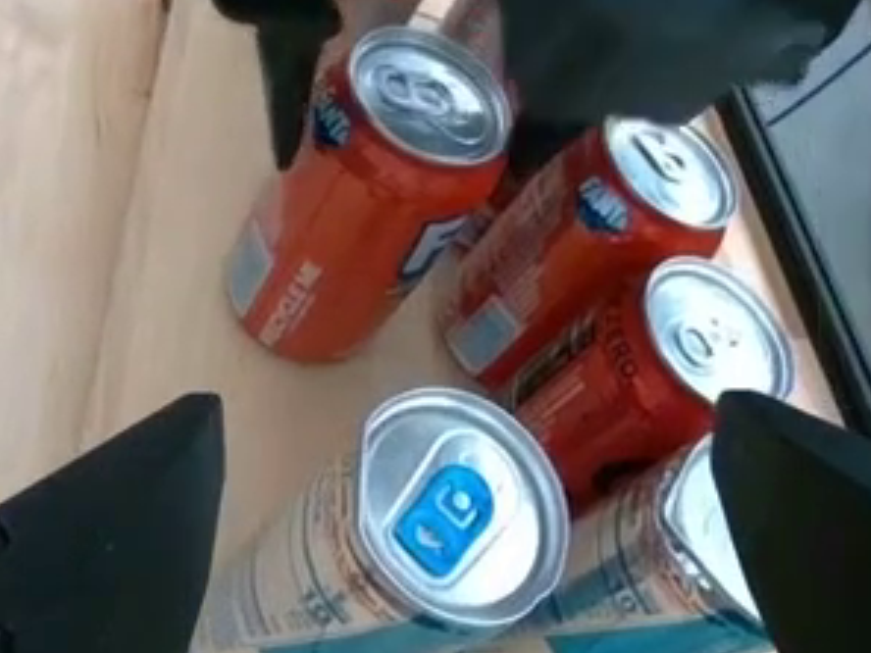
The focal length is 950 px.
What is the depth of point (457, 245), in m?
0.42
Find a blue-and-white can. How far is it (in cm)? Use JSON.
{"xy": [413, 551], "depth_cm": 19.0}
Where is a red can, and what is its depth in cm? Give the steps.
Position in the image: (354, 222)
Edge pixels: (300, 147), (437, 255)
Size in the image = √((437 - 300)² + (255 - 147)²) = 174 px
Physical size ≈ 5.5 cm
Distance from the camera = focal length · physical size / size in the image = 950 · 5.5 / 174 = 30.0 cm
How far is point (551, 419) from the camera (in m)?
0.31
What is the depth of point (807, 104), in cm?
243.4
